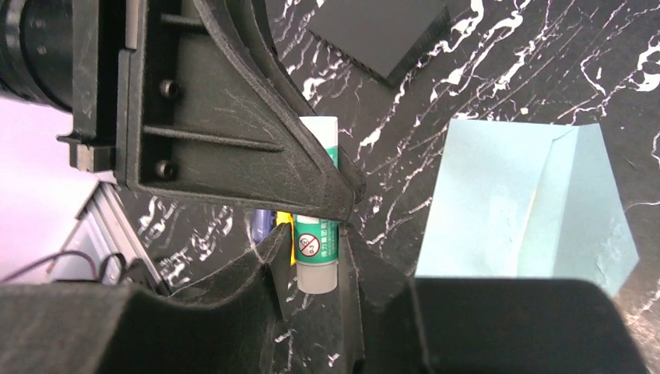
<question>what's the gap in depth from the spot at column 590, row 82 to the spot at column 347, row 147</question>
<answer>Something like 106 mm.</answer>
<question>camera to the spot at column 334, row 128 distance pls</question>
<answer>Looks like 135 mm.</answer>
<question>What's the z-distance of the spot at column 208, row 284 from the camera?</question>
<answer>Its depth is about 82 mm.</answer>
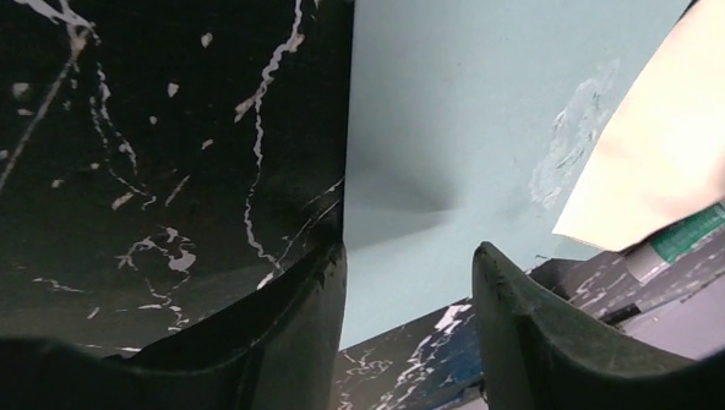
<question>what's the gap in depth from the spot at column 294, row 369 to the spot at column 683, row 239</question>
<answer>Something like 214 mm.</answer>
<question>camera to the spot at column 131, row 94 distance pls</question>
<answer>Looks like 84 mm.</answer>
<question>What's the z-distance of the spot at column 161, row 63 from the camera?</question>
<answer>Its depth is about 81 mm.</answer>
